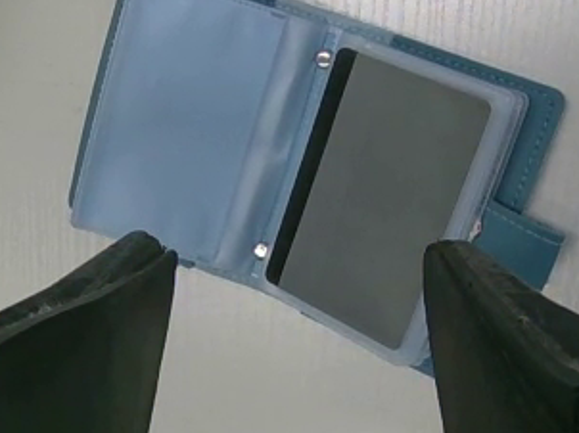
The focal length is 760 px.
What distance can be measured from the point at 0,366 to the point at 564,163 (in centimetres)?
19.2

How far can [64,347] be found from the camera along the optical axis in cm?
8.9

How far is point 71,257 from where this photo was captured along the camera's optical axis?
0.31 meters

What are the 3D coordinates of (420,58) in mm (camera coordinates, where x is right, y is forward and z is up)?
(42, 236, 51)

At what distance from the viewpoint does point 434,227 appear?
0.772 ft

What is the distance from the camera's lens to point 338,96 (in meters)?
0.24

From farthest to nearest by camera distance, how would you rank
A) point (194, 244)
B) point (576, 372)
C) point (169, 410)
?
point (169, 410) > point (194, 244) > point (576, 372)

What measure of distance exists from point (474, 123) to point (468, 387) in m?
0.13

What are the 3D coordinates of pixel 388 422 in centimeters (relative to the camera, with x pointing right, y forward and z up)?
(3.5, 26.9, -7.2)

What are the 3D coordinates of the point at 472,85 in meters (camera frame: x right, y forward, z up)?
(0.055, 0.223, 0.040)

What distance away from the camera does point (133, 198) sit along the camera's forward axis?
0.871 ft

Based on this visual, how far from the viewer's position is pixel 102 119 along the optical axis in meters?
0.26

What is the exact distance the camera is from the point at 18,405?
7.5 centimetres

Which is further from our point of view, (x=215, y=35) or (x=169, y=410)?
(x=169, y=410)

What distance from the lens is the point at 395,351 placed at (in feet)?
0.81

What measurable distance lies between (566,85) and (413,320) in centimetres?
8.8

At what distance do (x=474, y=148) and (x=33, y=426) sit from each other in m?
0.17

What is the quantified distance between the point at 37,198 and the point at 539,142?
199mm

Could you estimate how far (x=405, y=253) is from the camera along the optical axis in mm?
241

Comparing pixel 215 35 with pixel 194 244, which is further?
pixel 194 244

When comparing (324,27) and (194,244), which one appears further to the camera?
(194,244)

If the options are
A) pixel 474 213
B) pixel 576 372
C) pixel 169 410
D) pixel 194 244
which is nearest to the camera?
pixel 576 372

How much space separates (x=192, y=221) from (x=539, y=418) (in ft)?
0.65
